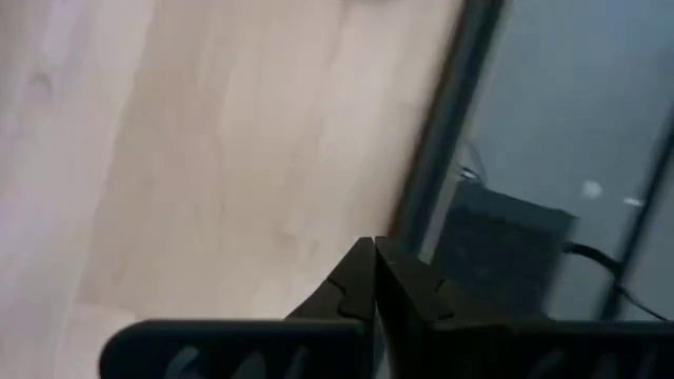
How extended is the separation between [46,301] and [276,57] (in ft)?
0.598

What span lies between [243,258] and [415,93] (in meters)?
0.137

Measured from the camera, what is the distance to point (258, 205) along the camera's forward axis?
0.192 metres

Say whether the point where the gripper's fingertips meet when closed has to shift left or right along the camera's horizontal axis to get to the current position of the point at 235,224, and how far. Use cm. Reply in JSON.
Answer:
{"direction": "left", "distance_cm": 6.9}

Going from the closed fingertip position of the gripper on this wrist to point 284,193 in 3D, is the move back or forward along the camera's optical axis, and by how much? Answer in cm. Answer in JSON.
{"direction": "forward", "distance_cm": 8.4}

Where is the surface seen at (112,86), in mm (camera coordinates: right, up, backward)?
(-118, 54, -176)

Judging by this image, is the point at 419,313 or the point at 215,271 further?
the point at 215,271

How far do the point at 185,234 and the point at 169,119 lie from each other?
0.207 ft

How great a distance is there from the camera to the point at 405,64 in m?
0.193

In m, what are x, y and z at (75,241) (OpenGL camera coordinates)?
(-0.142, -0.027, -0.182)

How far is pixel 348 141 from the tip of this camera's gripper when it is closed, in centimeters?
9.7

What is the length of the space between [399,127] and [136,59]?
0.479ft

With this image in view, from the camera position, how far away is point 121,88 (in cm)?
17.7

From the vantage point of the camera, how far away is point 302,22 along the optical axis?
0.184 meters

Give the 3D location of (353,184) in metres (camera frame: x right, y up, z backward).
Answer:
(0.009, 0.004, -0.197)

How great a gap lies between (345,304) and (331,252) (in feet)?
0.453

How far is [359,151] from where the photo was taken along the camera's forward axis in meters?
0.195

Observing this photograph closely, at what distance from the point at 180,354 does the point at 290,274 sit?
166 mm

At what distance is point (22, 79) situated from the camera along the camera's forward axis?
6.71 inches

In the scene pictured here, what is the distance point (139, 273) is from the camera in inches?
7.39

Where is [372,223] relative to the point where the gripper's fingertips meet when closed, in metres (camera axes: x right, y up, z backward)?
(0.009, -0.001, -0.092)

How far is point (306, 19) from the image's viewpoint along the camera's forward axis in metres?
0.184

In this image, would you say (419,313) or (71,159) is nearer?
(419,313)

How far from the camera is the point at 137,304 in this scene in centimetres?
18.9
